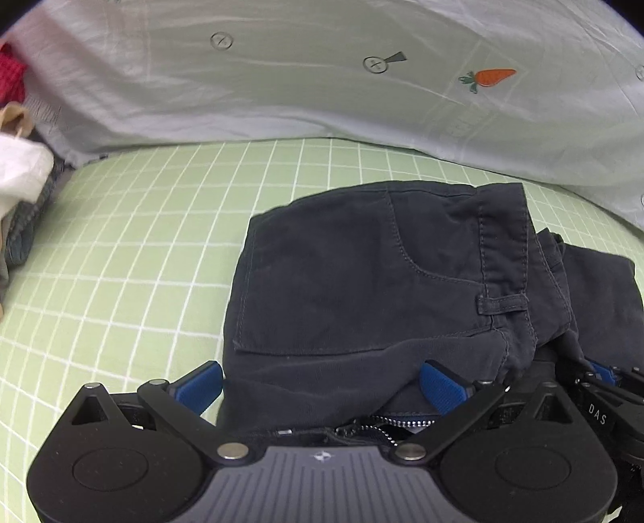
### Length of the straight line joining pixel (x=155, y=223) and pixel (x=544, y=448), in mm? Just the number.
356

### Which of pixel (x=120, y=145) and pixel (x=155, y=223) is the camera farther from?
pixel (x=120, y=145)

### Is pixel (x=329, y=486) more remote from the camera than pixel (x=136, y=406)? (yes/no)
no

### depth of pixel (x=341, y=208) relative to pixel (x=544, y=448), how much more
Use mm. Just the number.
173

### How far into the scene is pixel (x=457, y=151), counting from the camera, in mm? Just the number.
366

